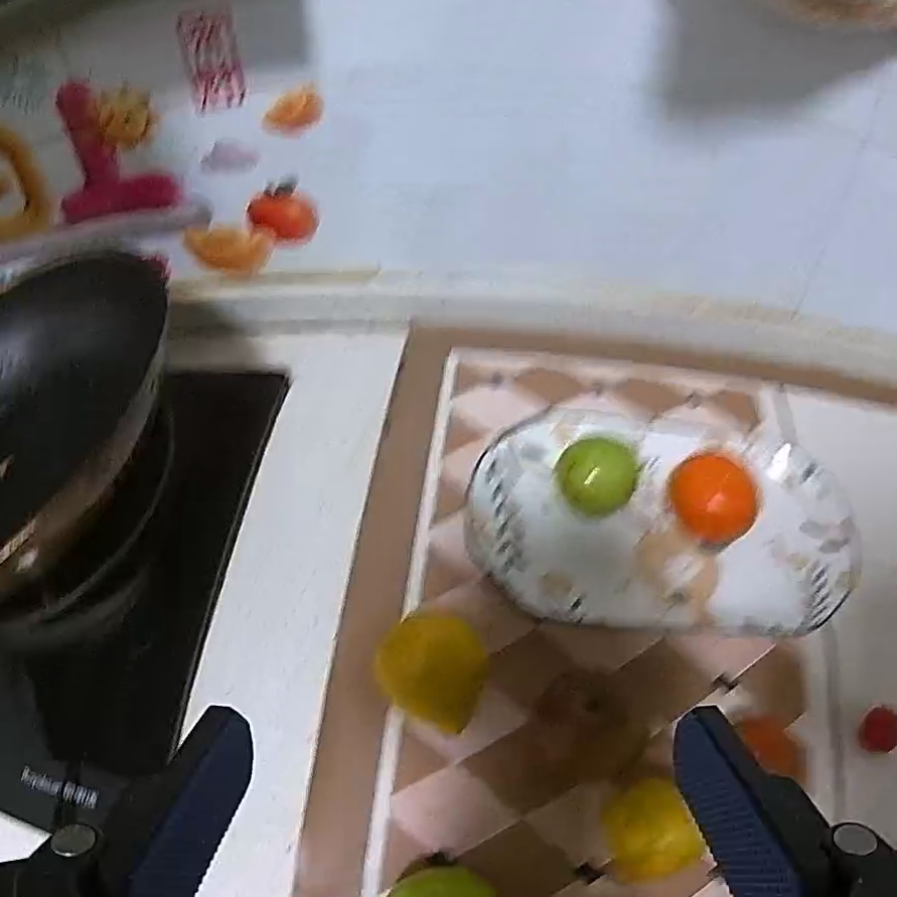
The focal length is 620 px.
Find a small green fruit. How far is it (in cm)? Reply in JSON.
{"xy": [597, 469], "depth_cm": 37.6}
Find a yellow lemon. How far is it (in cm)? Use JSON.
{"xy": [430, 664], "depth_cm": 31.4}
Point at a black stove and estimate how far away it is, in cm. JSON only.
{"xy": [43, 732], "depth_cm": 34.2}
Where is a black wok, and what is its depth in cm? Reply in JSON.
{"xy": [4, 433], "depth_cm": 39.9}
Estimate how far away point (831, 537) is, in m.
0.385
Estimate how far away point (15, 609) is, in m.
0.319
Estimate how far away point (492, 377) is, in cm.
49.0
